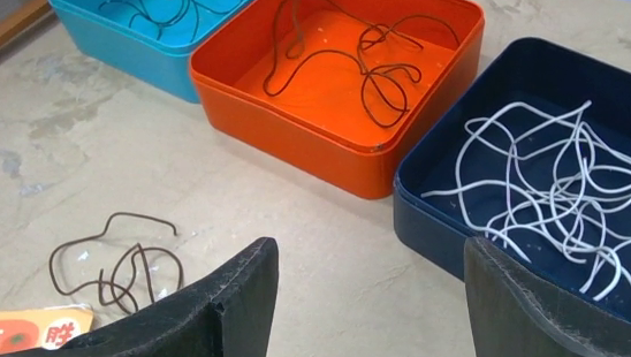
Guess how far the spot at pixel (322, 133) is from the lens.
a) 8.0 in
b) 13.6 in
b) 13.6 in
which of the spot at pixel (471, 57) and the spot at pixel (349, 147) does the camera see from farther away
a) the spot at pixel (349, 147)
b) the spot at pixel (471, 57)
b) the spot at pixel (471, 57)
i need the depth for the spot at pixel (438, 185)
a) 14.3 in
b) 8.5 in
a) 14.3 in
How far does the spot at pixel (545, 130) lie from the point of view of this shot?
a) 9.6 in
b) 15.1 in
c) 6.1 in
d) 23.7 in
b) 15.1 in
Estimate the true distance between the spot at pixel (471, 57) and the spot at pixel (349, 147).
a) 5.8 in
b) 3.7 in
a) 5.8 in
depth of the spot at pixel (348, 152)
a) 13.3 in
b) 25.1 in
a) 13.3 in
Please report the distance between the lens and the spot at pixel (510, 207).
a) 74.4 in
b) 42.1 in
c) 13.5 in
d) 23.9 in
c) 13.5 in
